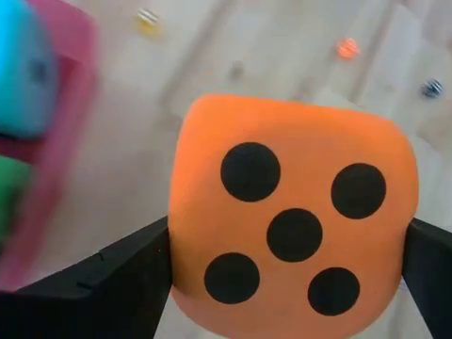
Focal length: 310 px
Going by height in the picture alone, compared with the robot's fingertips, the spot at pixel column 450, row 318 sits lower.
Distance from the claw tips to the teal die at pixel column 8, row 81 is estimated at 7 inches.
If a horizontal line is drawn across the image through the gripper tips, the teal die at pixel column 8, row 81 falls above it.
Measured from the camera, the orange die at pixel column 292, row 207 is 4 inches away.
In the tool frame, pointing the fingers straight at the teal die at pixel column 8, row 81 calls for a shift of 6 inches to the left and 2 inches up.
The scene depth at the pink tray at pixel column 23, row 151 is 9 inches.
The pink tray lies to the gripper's left.
